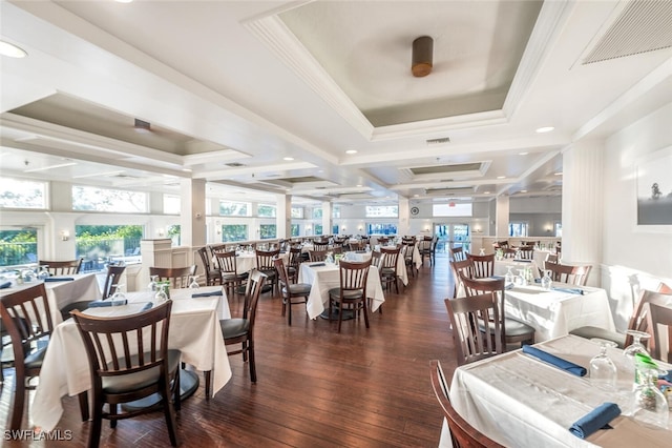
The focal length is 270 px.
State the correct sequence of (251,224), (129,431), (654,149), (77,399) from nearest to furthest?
(129,431)
(77,399)
(654,149)
(251,224)

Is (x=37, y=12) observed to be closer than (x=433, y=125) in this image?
Yes

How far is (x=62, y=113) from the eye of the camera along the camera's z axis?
3.89 metres

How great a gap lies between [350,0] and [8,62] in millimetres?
2670

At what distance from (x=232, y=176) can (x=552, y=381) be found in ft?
22.0

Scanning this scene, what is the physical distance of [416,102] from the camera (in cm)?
359

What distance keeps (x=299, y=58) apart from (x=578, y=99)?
2834 millimetres

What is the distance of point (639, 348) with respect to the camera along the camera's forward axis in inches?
47.8

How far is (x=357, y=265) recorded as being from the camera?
3.71 meters

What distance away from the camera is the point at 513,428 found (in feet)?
3.51

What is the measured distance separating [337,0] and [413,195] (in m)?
9.82

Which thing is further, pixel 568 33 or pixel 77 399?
pixel 77 399

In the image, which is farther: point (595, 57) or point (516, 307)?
point (516, 307)

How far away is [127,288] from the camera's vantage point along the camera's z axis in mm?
5723

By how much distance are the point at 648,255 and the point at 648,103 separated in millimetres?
1563

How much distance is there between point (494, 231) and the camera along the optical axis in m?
14.0

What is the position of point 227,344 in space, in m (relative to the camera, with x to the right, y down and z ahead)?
(-0.99, 1.09, 2.48)

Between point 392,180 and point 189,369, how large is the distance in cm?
647

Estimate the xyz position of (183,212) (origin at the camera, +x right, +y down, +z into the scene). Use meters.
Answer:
(-3.87, -0.28, 6.92)

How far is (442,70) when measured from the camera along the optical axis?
282 centimetres

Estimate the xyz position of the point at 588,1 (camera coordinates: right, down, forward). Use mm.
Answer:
(1428, -1255, 1543)

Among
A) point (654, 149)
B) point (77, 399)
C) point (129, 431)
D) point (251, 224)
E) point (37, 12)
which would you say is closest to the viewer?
point (37, 12)

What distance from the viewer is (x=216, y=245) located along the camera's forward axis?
23.6 feet
